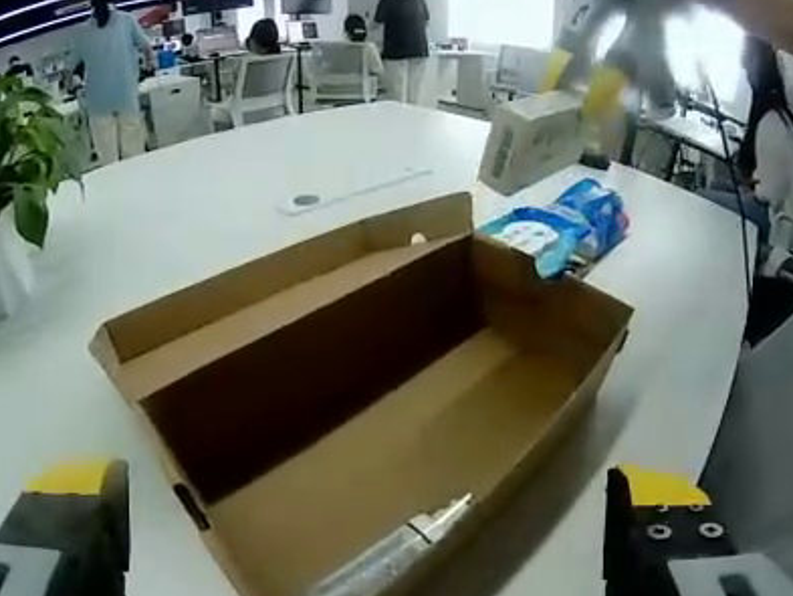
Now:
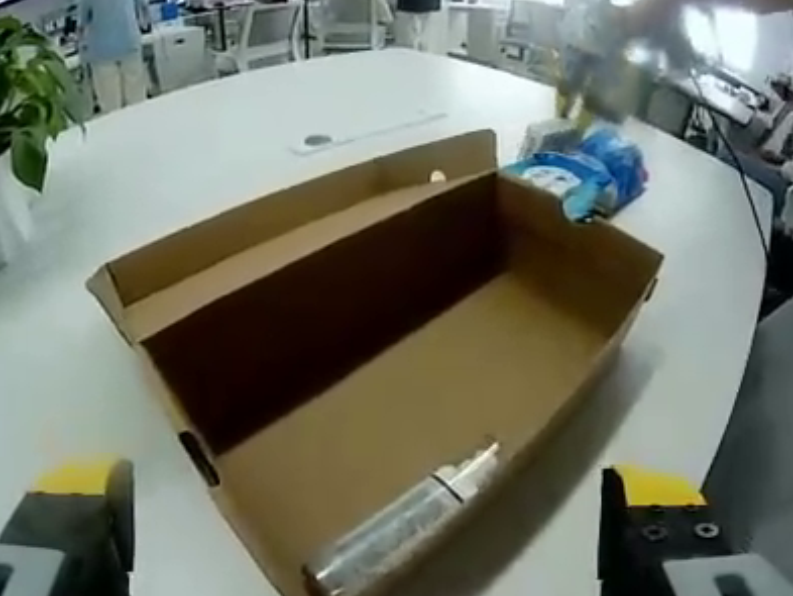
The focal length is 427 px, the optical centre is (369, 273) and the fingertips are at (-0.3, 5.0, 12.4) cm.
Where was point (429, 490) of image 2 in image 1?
[405, 537]
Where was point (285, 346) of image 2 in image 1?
[272, 405]
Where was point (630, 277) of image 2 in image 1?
[600, 330]
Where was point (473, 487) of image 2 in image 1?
[446, 535]
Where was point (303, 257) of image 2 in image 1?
[293, 322]
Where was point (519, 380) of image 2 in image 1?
[493, 433]
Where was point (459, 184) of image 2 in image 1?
[436, 248]
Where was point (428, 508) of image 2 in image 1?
[404, 553]
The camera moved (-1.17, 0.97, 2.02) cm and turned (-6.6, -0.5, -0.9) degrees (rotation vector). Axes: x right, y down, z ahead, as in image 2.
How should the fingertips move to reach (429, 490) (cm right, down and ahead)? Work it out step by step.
Same point in image 1: (405, 537)
Lens distortion: too large to triangulate
Depth by eye ≈ 18.9 cm
Right of the camera ≈ 3.0 cm
Down from the camera ≈ 10.6 cm
Offset = (right, down, depth) - fingertips = (3.0, 10.6, 18.9) - (-0.3, 5.0, 12.4) = (3.3, 5.6, 6.5) cm
Between the fingers? no
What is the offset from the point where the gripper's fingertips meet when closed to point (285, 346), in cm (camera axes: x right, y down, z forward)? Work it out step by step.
Same point in image 1: (272, 405)
Lens distortion: small
Without the rotation = (272, 405) rotated by (6.6, 0.5, 0.9) degrees = (277, 351)
Shift in x = 277 - 285 = -8 px, too small to triangulate
Depth by eye ≈ 25.6 cm
Right of the camera ≈ -5.2 cm
Down from the camera ≈ 4.5 cm
Offset = (right, down, depth) - fingertips = (-5.2, 4.5, 25.6) - (-0.3, 5.0, 12.4) = (-4.9, -0.5, 13.2) cm
Between the fingers? no
